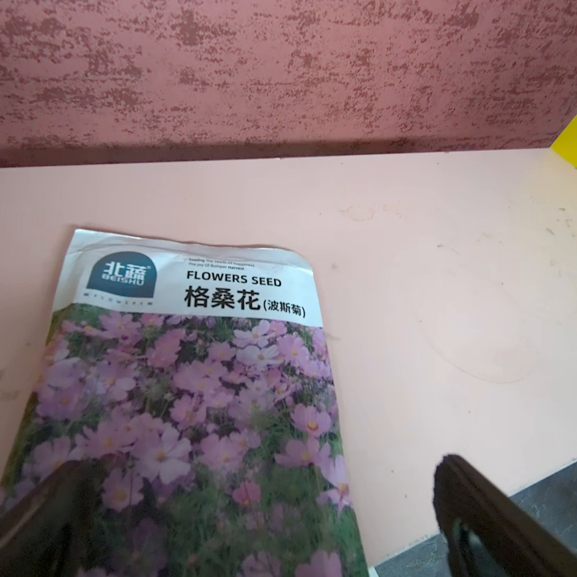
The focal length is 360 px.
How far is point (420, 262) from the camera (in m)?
0.197
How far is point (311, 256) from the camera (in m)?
0.183
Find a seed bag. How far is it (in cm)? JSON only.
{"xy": [183, 388], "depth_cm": 12.6}
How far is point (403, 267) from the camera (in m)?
0.192
